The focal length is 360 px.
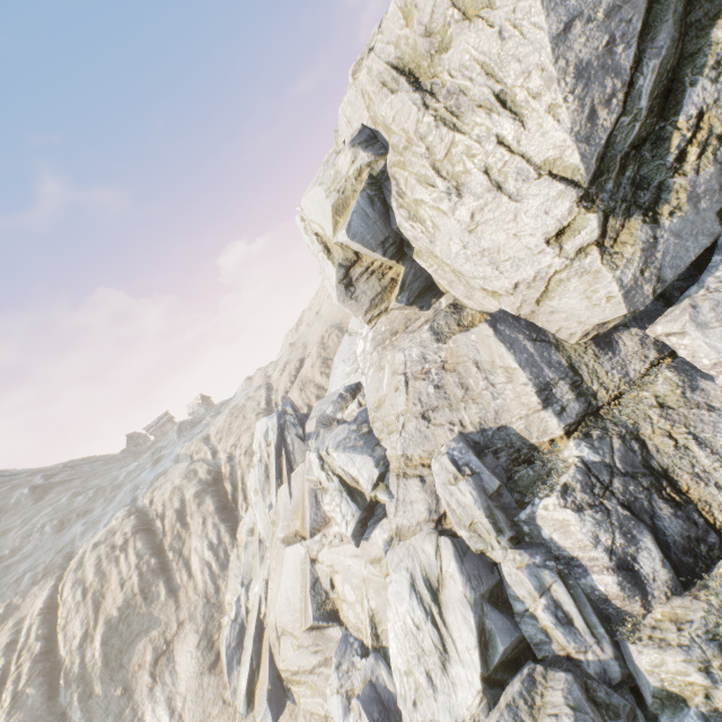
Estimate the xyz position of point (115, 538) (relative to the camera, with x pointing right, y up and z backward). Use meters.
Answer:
(-24.91, -18.04, -36.66)

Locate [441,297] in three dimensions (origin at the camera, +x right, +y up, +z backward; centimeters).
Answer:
(403, 318, -1802)

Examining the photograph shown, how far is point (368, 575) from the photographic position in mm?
16875

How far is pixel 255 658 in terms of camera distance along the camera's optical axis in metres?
20.5

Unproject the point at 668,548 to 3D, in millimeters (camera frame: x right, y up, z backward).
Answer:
(8968, -5480, -10531)

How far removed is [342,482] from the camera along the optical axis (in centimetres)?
1850

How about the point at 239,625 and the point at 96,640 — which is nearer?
the point at 239,625

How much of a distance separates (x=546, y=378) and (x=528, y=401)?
1.06 meters

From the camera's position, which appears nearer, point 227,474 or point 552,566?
point 552,566

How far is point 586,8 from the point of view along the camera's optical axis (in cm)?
965

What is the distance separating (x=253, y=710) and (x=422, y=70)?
30691mm

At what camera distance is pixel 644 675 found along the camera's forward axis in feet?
31.0

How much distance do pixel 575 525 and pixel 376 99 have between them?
18.0m

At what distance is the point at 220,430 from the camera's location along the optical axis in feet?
157

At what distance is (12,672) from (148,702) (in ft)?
48.9

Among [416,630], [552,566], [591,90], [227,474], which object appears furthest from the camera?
[227,474]

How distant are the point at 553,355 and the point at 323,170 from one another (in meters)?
15.0

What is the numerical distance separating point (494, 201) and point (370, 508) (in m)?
14.3

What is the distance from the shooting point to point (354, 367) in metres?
27.5

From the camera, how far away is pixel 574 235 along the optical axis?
1120cm

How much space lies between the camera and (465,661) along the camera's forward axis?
11.6m

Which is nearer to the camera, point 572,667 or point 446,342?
point 572,667

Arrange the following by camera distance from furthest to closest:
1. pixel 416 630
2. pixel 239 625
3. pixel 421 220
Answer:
pixel 239 625, pixel 421 220, pixel 416 630
